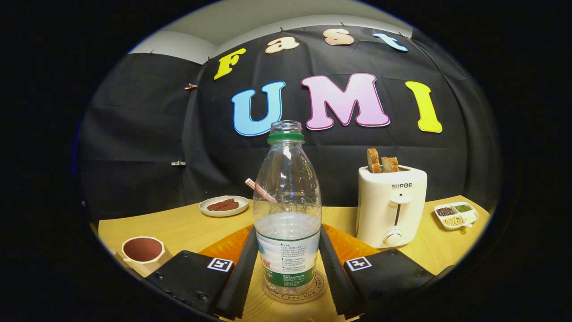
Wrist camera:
Compute the depth of the orange mat at (228, 246) in camera coordinates. (Unit: centimetres) Digits only. 9.2
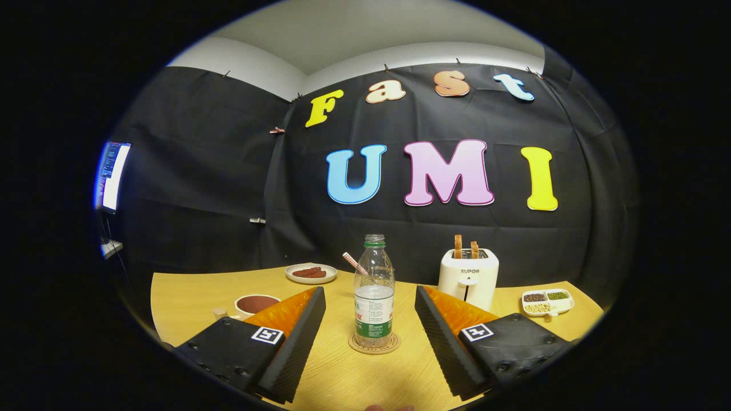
Compute the depth of the round cork coaster at (374, 350) in camera coordinates. (Unit: centimetres) Digits only. 22.6
